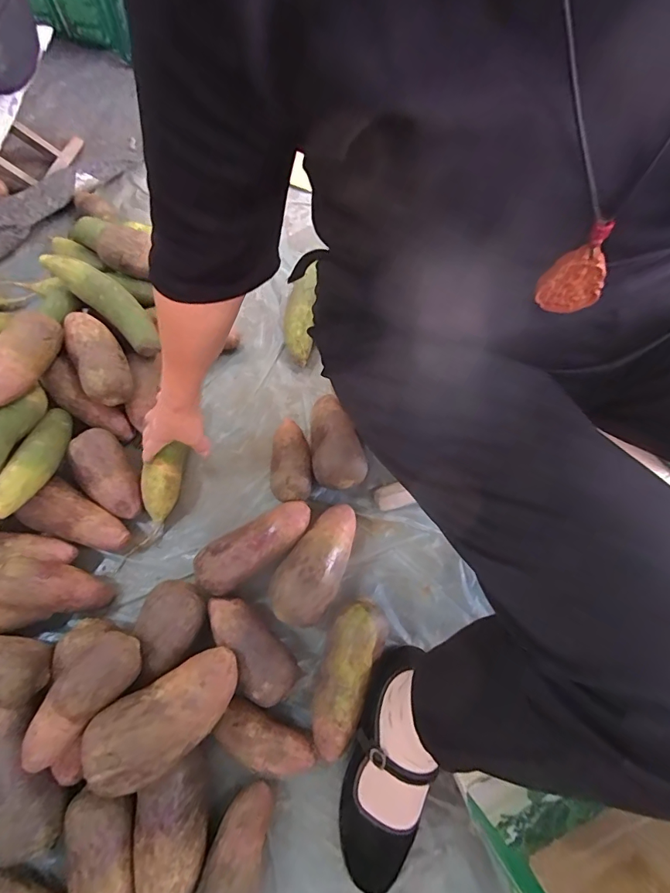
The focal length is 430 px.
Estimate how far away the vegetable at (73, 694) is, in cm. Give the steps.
Opposite edges: (138, 640), (21, 763)
Real size ≈ 18.6 cm
Size in pixels = √((138 − 21)² + (763 − 640)²) = 170 px
Distance = focal length × real size / size in pixels = 430 × 18.6 / 170 = 47.0 cm
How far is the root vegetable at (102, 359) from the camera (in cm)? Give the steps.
Opposite edges: (79, 311), (117, 406)
Real size ≈ 15.2 cm
Size in pixels = √((117 − 79)² + (406 − 311)²) = 102 px
Distance = focal length × real size / size in pixels = 430 × 15.2 / 102 = 64.1 cm
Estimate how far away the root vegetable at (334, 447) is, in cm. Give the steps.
Opposite edges: (318, 398), (348, 489)
Real size ≈ 14.4 cm
Size in pixels = √((348 − 318)² + (489 − 398)²) = 96 px
Distance = focal length × real size / size in pixels = 430 × 14.4 / 96 = 64.5 cm
